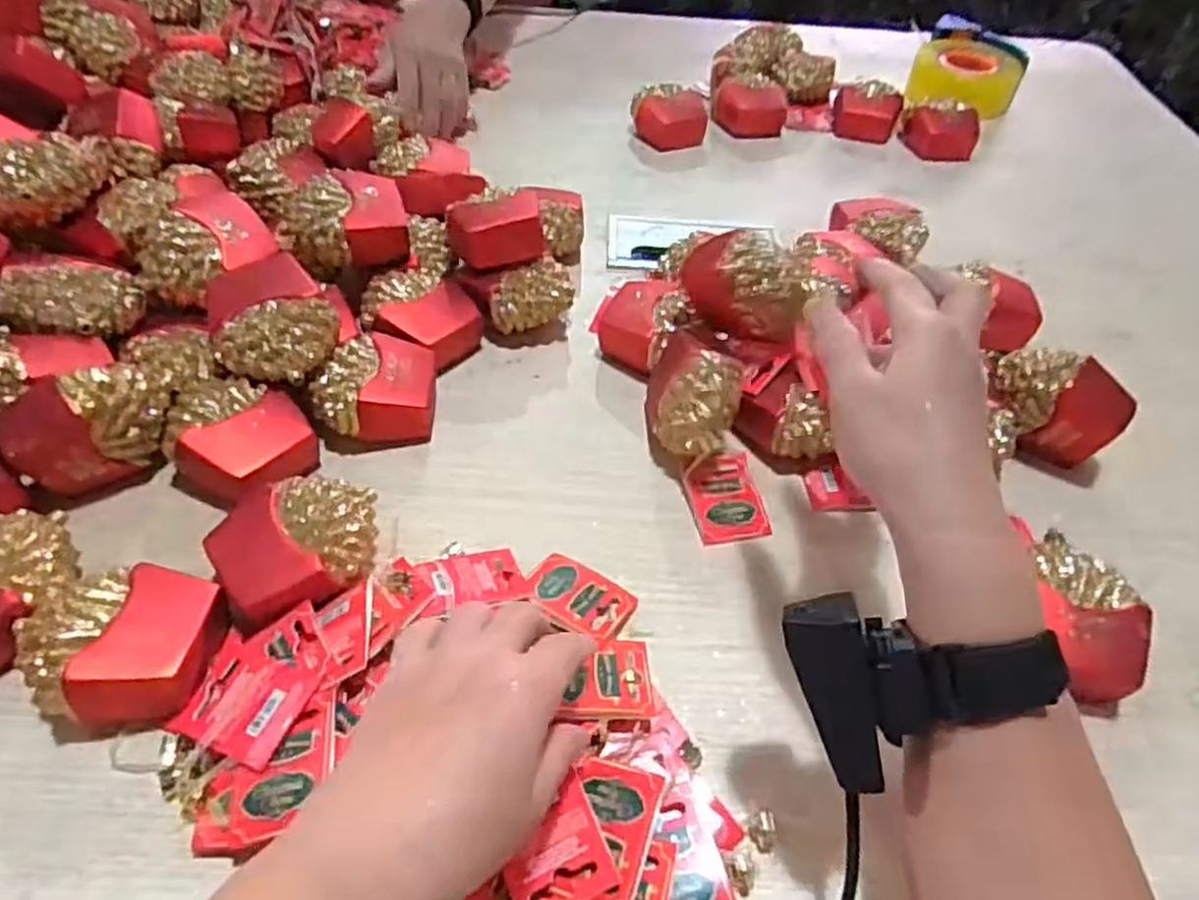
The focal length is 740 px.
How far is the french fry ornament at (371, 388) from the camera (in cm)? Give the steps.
Opposite edges: (306, 391), (435, 390)
Real size ≈ 8.6 cm
Size in the image = √((435 − 306)² + (391 − 390)²) = 129 px
Depth = focal length × real size / size in the image = 740 × 8.6 / 129 = 49.3 cm
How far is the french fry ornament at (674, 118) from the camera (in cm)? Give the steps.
Opposite edges: (631, 117), (708, 117)
Real size ≈ 8.3 cm
Size in the image = 708 − 631 = 77 px
Depth = focal length × real size / size in the image = 740 × 8.3 / 77 = 79.8 cm
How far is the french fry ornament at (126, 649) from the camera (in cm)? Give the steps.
Opposite edges: (18, 638), (222, 638)
Real size ≈ 10.0 cm
Size in the image = 222 − 18 = 204 px
Depth = focal length × real size / size in the image = 740 × 10.0 / 204 = 36.3 cm
